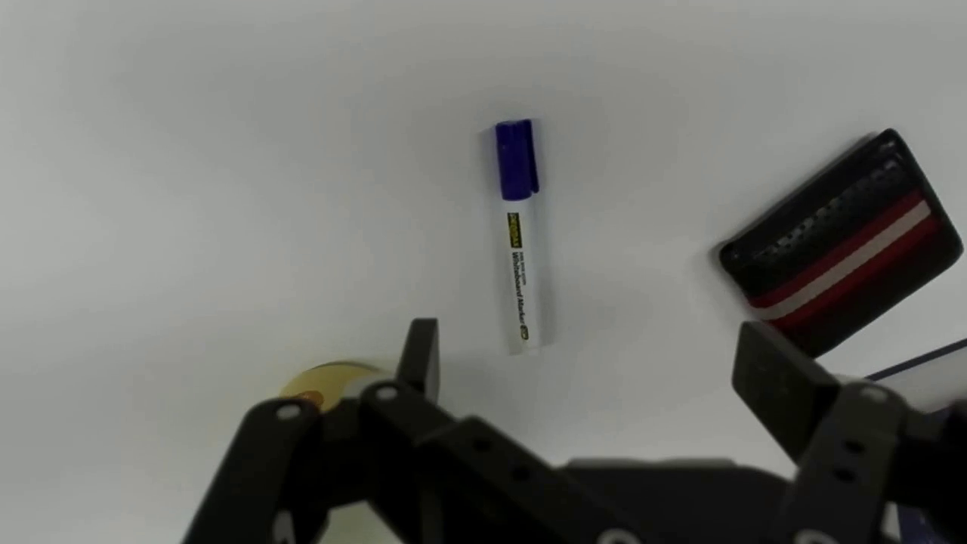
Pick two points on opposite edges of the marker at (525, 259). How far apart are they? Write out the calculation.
Actual size ≈ 12.7 cm
Opposite edges: (513, 121), (534, 347)
Size in pixels = √((534 − 513)² + (347 − 121)²) = 227 px
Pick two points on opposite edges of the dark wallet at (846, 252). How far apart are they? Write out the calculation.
Actual size ≈ 8.5 cm
Opposite edges: (802, 188), (887, 310)
Size in pixels = √((887 − 802)² + (310 − 188)²) = 149 px
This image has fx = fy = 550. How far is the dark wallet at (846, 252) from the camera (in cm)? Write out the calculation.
Depth = focal length × actual size / size in pixels = 550 × 8.5 / 149 = 31.4 cm
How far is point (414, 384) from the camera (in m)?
0.125
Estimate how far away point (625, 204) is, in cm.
30.1
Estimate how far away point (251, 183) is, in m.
0.280
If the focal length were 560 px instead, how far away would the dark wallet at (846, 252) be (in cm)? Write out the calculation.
Depth = focal length × actual size / size in pixels = 560 × 8.5 / 149 = 31.9 cm
